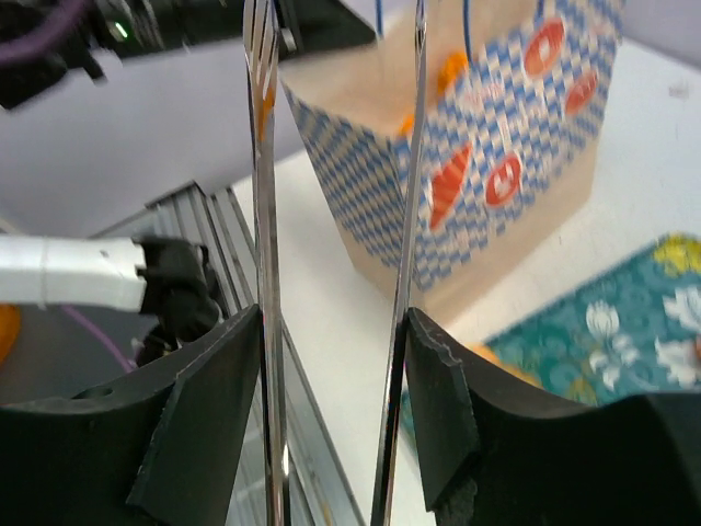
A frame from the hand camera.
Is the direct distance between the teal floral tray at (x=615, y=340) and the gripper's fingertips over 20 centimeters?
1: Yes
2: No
1
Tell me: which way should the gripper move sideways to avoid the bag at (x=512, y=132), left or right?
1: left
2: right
1
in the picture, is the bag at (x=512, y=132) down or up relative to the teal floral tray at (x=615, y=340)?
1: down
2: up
2
